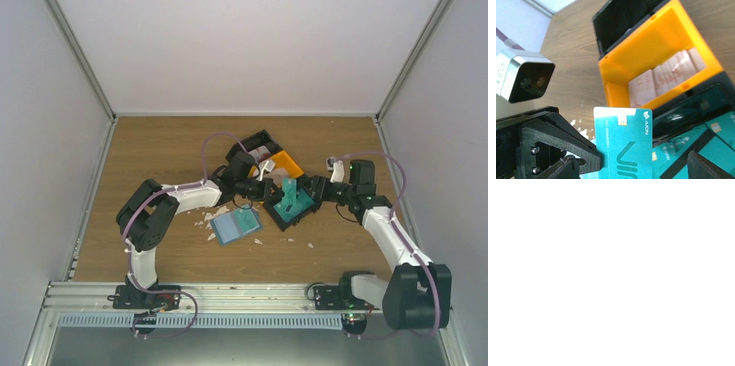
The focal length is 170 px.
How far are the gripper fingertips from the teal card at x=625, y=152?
5.6 centimeters in a straight line.
